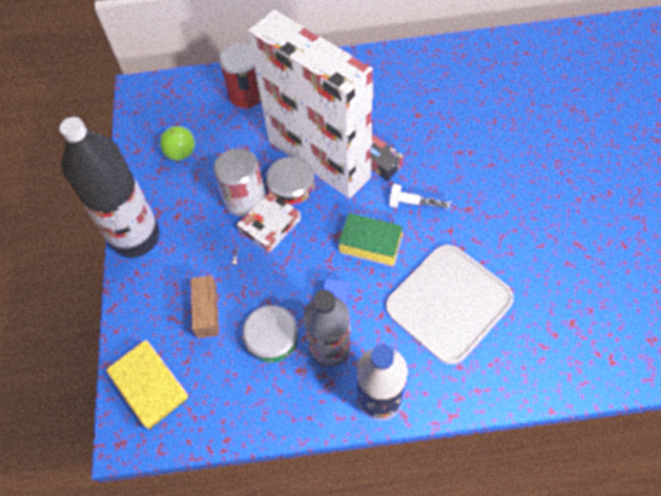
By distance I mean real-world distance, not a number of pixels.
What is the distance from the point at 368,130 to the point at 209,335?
1.367 feet

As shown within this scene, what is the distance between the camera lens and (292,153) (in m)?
1.230

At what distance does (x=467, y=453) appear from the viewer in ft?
5.945

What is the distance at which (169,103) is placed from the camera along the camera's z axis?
132.1 centimetres

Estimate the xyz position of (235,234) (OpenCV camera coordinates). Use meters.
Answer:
(-0.166, -0.023, 1.173)

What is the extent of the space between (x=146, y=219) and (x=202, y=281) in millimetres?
142

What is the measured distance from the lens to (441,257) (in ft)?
3.720

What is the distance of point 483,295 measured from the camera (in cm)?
109.9

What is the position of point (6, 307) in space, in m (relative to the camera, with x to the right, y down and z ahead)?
(-0.994, 0.183, 2.057)

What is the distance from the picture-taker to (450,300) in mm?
1097

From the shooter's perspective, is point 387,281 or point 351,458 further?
point 351,458

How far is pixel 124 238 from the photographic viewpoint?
3.602ft

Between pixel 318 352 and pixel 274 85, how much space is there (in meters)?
0.432

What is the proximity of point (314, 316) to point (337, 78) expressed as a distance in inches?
13.37

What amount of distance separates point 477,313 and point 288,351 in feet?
0.999

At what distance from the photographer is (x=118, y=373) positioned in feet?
3.407

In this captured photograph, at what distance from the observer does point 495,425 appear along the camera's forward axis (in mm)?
1008

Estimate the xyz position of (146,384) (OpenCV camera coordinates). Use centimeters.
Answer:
(-27.8, 20.5, 102.9)

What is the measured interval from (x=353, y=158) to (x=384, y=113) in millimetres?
221
